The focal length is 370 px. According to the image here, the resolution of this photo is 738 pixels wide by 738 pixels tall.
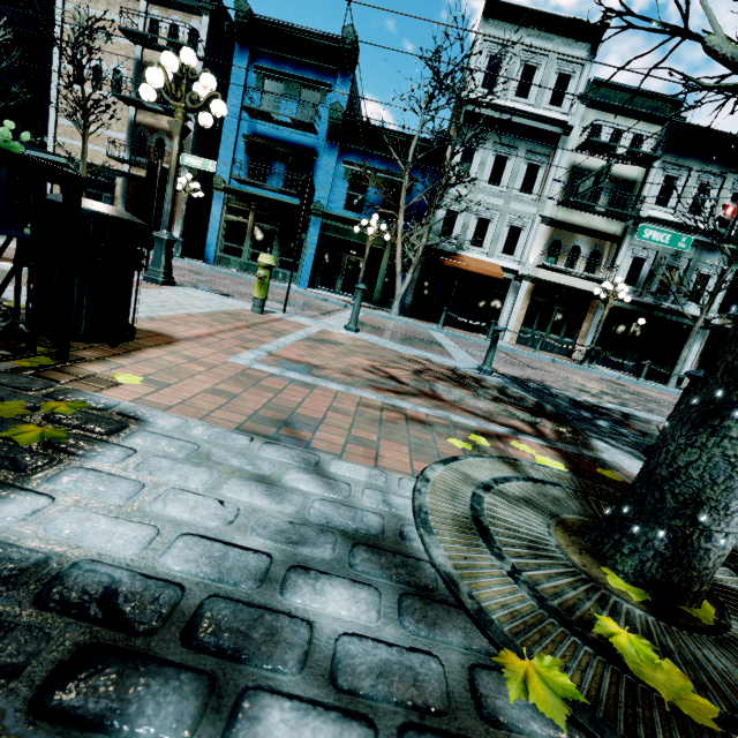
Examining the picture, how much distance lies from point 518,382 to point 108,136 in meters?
23.0

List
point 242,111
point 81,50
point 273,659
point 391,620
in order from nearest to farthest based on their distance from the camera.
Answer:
point 273,659 < point 391,620 < point 81,50 < point 242,111

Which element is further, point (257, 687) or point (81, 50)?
point (81, 50)

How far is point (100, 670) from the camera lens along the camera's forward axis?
72cm

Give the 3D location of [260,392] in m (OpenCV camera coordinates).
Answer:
(-0.75, 0.16, 2.53)

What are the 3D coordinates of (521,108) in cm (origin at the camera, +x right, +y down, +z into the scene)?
(695, -1183, 1678)

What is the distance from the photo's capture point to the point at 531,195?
18.1 metres

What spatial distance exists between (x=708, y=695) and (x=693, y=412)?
895mm

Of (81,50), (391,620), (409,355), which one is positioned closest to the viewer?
(391,620)

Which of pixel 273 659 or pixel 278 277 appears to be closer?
pixel 273 659

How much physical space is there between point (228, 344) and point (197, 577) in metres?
2.92

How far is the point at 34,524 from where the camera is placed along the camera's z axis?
1.01 m

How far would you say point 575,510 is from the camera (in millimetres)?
1924

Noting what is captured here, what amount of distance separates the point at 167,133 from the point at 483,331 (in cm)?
1870

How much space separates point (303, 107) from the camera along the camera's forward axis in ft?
58.0

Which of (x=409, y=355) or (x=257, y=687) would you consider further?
(x=409, y=355)

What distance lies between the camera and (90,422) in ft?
5.20

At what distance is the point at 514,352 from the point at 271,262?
11.3 m

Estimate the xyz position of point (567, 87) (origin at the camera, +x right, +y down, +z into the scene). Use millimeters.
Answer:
(9088, -12882, 16859)

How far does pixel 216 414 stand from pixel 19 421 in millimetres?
786

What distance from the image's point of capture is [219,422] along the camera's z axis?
1.94m

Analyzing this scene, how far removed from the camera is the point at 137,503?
1.19 m

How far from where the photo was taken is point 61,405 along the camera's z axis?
1575mm
